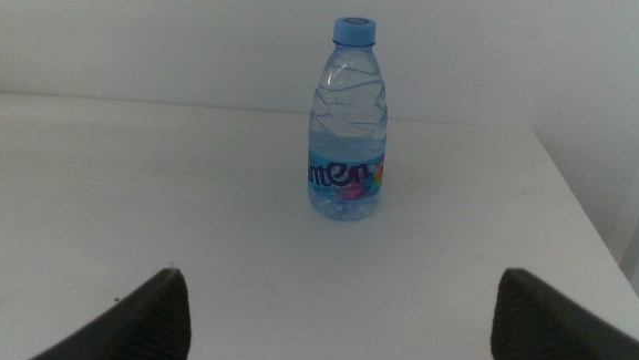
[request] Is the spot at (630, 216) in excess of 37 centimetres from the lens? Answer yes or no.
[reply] yes
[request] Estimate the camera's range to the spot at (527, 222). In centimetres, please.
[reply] 45.5 centimetres
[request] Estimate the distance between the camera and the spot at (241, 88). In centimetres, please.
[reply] 62.9 centimetres
